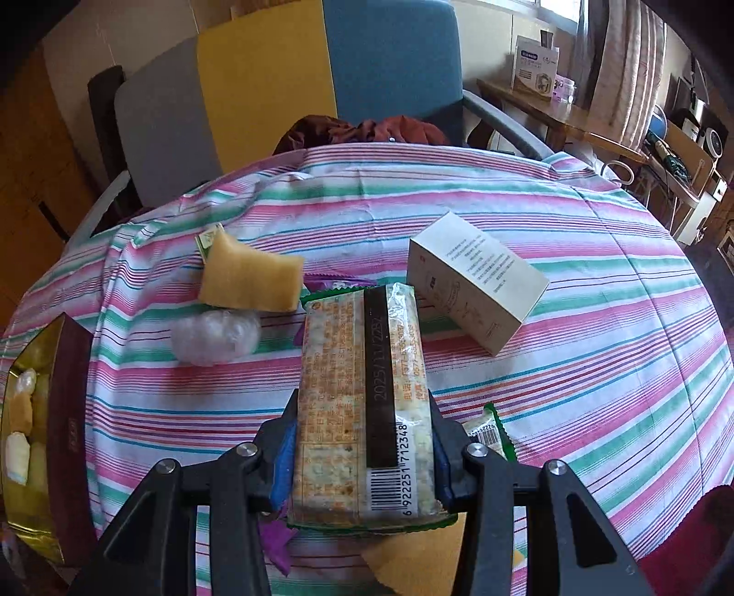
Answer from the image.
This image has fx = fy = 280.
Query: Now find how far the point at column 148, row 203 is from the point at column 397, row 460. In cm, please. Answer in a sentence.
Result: A string stretched from the point at column 397, row 460 to the point at column 148, row 203 would measure 112 cm.
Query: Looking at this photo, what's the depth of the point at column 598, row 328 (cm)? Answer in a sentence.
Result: The distance between the lens and the point at column 598, row 328 is 19 cm.
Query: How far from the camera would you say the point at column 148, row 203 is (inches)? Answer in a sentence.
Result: The point at column 148, row 203 appears at a camera distance of 29 in.
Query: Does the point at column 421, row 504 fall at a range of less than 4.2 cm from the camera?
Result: no
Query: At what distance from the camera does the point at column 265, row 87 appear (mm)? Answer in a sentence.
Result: The camera is separated from the point at column 265, row 87 by 540 mm.
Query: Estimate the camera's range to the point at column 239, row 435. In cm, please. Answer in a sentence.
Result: The point at column 239, row 435 sits 17 cm from the camera.
